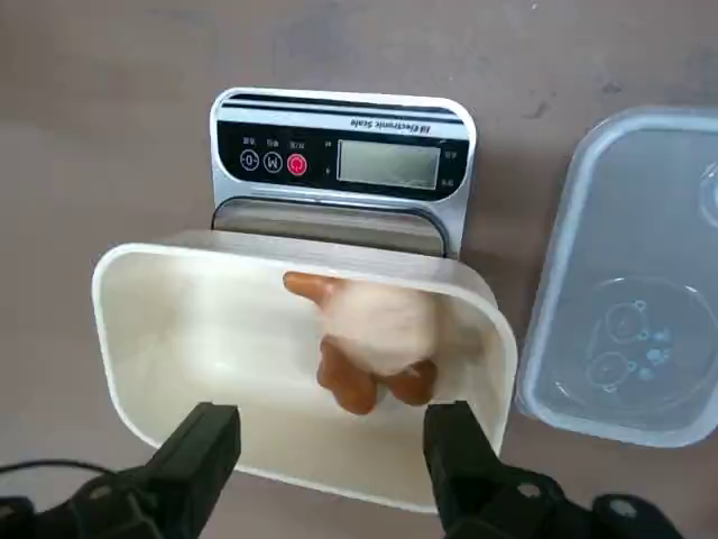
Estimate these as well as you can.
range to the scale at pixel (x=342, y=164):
24 cm.
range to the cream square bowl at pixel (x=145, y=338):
24 cm.
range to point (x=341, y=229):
24 cm.
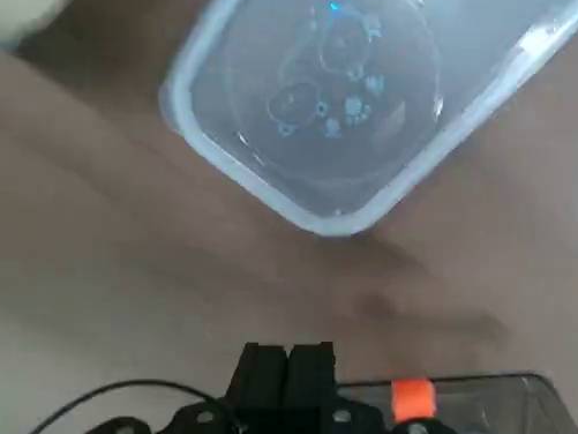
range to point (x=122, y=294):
26 cm.
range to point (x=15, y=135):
22 cm.
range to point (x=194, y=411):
11 cm.
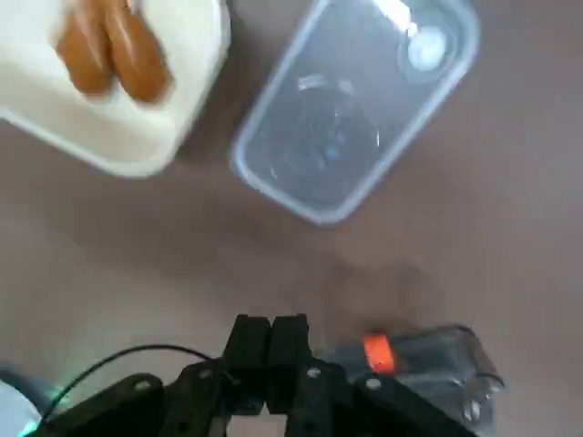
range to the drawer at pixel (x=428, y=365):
35 cm.
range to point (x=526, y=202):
30 cm.
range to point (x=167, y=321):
39 cm.
